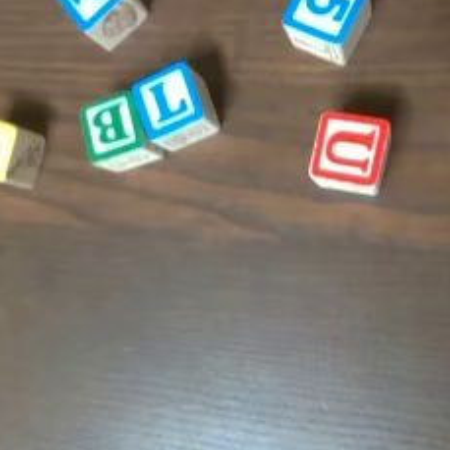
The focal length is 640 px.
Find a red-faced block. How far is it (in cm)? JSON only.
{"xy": [352, 136], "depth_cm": 27.9}
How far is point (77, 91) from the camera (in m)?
0.35
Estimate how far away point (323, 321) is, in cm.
31.4
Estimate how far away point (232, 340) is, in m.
0.33
